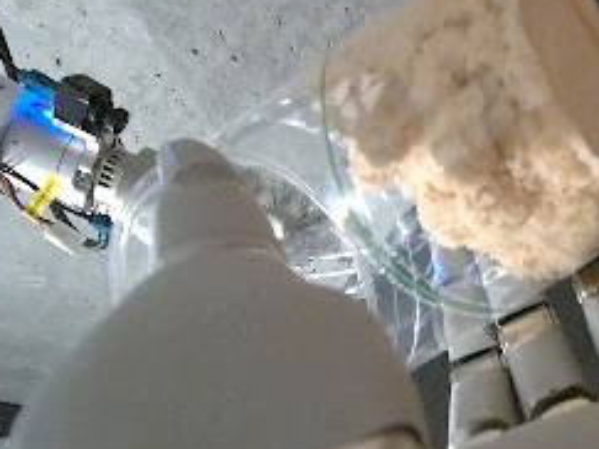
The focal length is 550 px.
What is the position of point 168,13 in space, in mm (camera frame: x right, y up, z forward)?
(-171, 279, 924)

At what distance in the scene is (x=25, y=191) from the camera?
455 millimetres

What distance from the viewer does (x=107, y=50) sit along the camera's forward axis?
963 mm

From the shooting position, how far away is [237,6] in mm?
913

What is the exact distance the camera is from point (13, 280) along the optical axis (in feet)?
4.084

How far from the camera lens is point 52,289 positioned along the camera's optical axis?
1.265 meters

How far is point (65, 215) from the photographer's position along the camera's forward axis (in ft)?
1.522

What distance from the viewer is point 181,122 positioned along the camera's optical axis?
1.036m

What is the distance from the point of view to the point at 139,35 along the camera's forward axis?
94.6 centimetres

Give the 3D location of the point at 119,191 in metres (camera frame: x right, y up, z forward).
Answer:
(-0.119, 0.020, 0.455)

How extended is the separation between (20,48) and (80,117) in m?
0.594

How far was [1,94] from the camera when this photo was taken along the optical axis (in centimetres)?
45.7

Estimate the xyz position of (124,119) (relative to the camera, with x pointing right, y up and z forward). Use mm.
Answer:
(-115, 67, 459)
